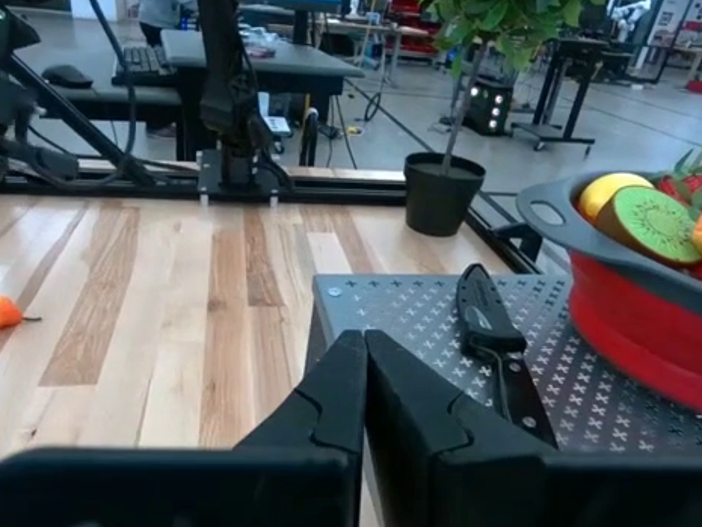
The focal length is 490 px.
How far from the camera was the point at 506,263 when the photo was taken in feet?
2.311

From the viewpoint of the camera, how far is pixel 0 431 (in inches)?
13.44

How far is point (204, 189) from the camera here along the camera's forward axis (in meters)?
0.740

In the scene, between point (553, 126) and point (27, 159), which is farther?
point (553, 126)

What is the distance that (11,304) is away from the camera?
0.441 m

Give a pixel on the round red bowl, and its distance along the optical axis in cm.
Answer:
[680, 332], 23.5 cm

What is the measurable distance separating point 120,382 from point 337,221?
1.409ft

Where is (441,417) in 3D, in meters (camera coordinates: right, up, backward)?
(0.012, -0.021, -0.066)

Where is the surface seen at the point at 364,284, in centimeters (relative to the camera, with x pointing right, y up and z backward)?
(0.9, -1.4, -33.4)

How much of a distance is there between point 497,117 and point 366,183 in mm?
4488

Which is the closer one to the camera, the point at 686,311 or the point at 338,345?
the point at 338,345

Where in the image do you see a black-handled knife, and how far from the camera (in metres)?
(492, 332), 0.279 metres

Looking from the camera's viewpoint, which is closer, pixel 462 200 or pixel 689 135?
pixel 462 200

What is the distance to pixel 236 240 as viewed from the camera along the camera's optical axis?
0.656 meters

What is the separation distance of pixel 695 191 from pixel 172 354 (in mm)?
409

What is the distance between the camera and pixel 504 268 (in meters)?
0.691

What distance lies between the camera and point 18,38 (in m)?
0.414

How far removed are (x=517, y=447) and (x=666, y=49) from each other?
21.535ft

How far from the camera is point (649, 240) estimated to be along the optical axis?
0.791 ft
